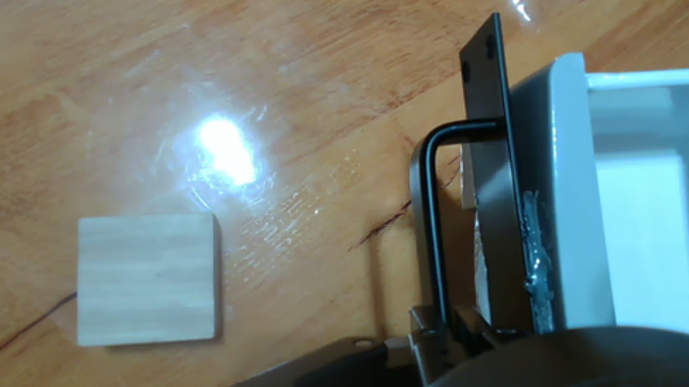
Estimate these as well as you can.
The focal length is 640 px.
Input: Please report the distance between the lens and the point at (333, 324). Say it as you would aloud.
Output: Thirty-six centimetres
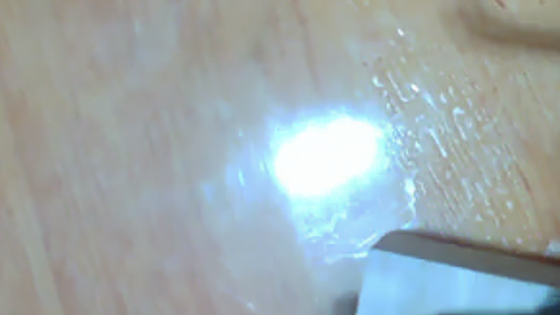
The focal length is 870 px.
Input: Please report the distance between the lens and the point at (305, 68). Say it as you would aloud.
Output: Twenty-seven centimetres
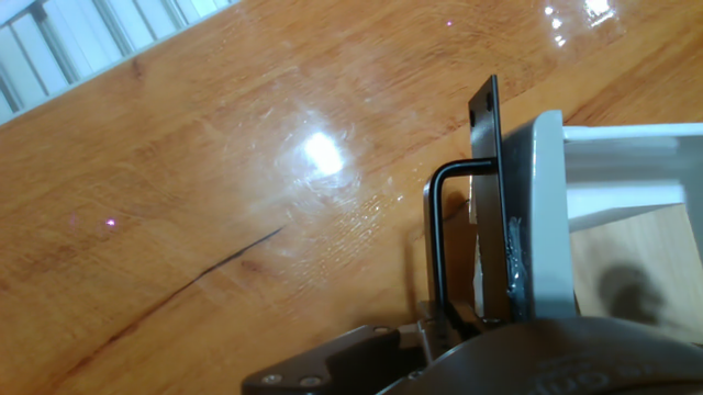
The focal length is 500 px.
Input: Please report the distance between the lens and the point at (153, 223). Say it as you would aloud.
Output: Thirty-seven centimetres
